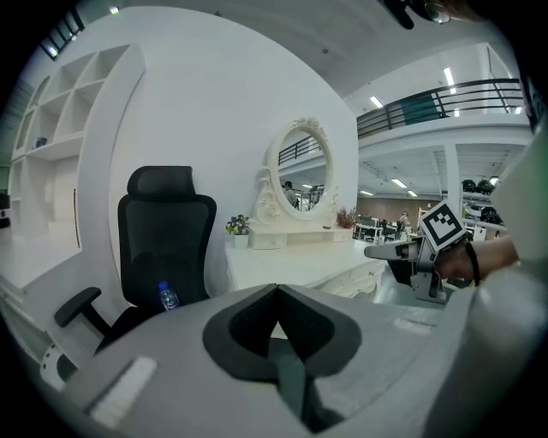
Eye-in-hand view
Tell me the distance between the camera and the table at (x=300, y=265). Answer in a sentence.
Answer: Measured from the camera, the table at (x=300, y=265) is 49 centimeters away.
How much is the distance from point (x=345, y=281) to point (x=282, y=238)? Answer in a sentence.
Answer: Point (x=282, y=238) lies at a distance from point (x=345, y=281) of about 36 centimeters.
